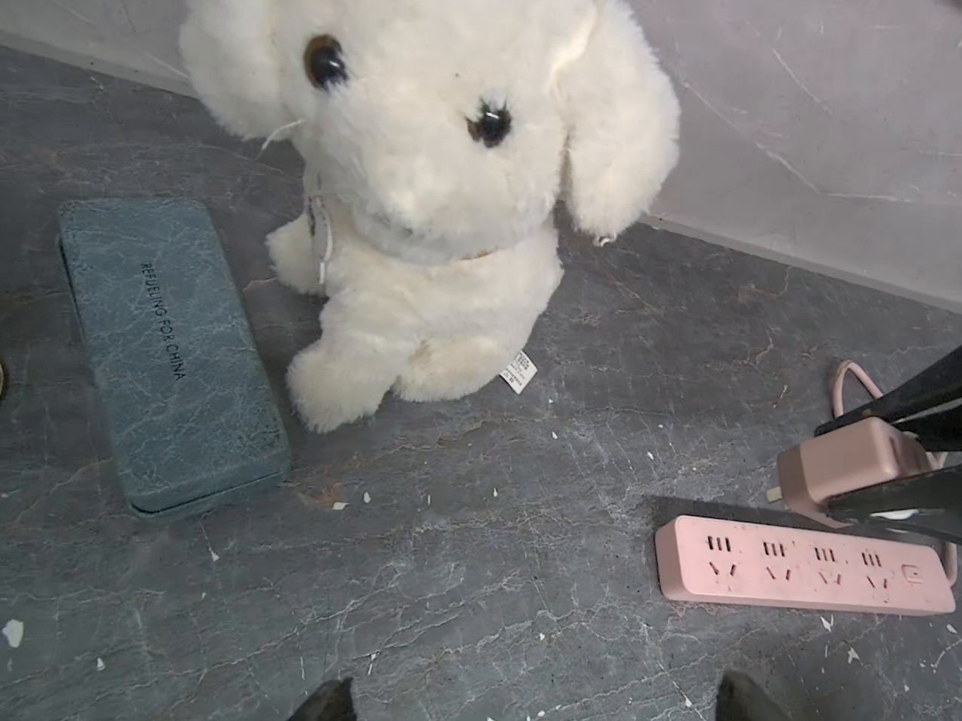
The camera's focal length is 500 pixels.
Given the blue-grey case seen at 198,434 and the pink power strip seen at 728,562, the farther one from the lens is the pink power strip.
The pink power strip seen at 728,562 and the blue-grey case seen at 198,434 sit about 29.1 cm from each other.
